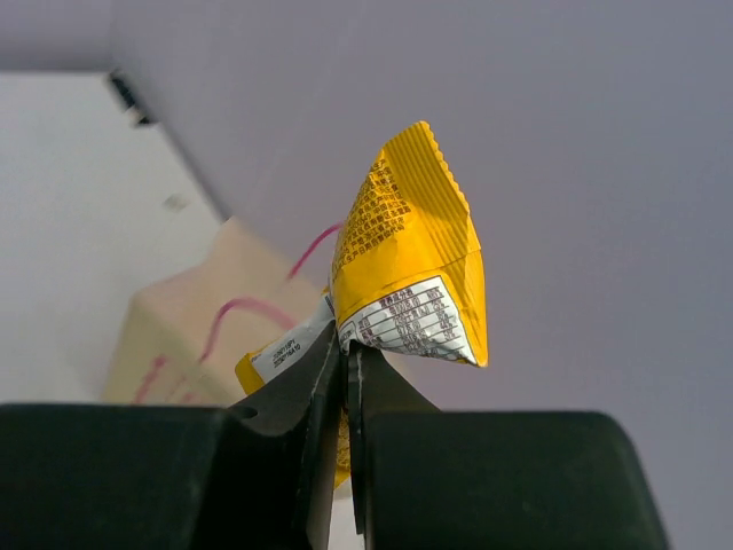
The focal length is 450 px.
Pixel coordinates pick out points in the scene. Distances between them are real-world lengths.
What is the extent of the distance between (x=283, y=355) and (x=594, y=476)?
4.83 inches

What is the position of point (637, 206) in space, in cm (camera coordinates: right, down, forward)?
(21.4, -5.9, 35.2)

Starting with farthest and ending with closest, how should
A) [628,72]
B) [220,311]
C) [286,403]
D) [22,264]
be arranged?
[22,264]
[628,72]
[220,311]
[286,403]

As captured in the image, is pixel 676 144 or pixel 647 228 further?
pixel 647 228

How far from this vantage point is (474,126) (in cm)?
41.8

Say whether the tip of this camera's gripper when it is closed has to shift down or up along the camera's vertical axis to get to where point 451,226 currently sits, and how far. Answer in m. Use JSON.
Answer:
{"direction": "up", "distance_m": 0.031}

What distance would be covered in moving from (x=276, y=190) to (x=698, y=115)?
0.493 meters

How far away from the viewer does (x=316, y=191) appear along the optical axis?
59.0 cm

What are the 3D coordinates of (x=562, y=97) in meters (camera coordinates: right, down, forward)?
(0.160, -0.150, 0.363)

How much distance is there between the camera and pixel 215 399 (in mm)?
358

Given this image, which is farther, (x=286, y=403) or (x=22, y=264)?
(x=22, y=264)

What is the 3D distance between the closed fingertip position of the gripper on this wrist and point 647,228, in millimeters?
310

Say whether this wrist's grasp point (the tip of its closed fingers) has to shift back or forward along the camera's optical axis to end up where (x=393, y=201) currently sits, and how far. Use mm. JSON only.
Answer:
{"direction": "back", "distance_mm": 28}

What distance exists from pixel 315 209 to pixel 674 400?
446 millimetres

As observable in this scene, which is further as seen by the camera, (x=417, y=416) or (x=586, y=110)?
(x=586, y=110)

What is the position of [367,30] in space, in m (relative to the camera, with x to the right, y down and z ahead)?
(0.000, -0.260, 0.460)

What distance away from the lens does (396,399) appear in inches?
3.29

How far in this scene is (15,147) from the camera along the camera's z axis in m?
0.555

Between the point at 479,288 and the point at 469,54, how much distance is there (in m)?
0.359

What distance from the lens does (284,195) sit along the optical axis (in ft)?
2.088

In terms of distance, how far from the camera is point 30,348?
46.0cm

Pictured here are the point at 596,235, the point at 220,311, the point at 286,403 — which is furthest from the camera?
the point at 596,235

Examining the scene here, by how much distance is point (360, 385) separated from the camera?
0.298ft

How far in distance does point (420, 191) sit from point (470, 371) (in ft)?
1.403

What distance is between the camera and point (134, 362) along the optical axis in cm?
41.4

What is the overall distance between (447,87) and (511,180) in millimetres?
108

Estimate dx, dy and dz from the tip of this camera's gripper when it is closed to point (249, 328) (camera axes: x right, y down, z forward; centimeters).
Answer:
(-7.4, 1.5, 15.5)
